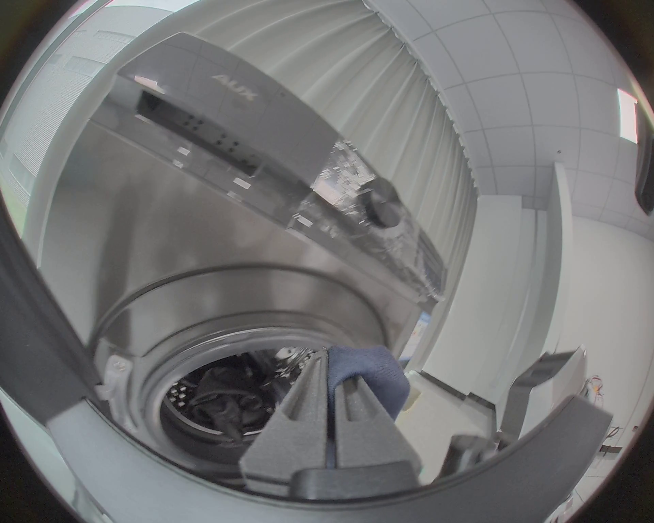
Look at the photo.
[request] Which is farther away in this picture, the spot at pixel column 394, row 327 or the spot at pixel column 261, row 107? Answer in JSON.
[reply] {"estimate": "spot at pixel column 394, row 327"}
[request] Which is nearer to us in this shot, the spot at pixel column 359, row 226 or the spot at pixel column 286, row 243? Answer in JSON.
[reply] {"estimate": "spot at pixel column 286, row 243"}
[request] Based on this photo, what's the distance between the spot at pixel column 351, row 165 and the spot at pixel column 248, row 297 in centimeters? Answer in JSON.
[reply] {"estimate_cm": 16.9}
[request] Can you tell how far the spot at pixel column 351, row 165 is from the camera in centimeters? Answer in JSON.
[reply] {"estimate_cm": 17.4}
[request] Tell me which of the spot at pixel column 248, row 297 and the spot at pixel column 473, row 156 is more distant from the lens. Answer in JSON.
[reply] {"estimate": "spot at pixel column 473, row 156"}
